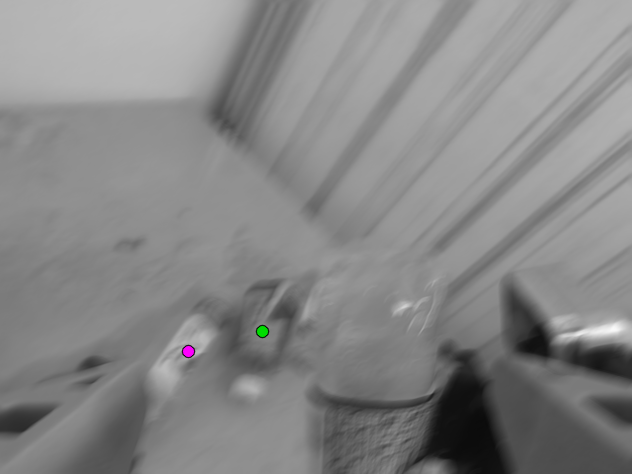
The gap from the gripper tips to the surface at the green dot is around 333 mm.
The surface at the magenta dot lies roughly 286 mm from the fingertips.
